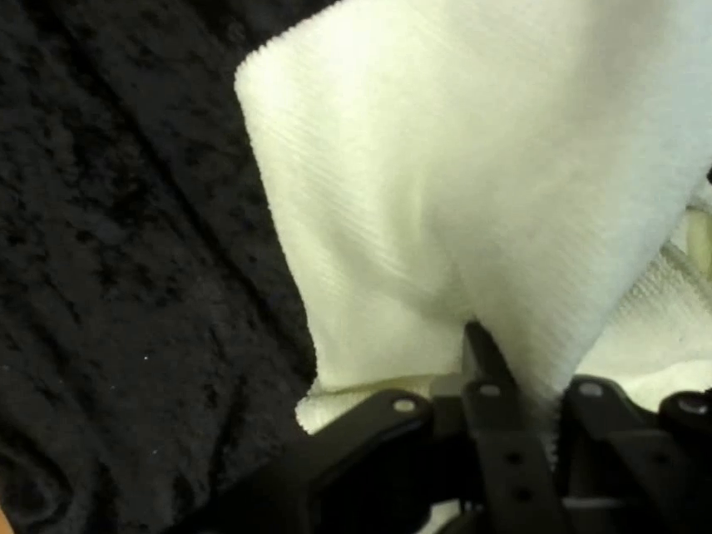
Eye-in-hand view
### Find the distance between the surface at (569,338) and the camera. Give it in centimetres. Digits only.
13.0

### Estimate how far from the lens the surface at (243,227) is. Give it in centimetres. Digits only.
26.9

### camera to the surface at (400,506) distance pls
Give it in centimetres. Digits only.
12.1

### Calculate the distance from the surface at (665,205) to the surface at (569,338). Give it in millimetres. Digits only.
35

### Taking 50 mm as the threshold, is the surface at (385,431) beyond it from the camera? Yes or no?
yes

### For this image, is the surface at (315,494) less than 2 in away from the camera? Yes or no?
no

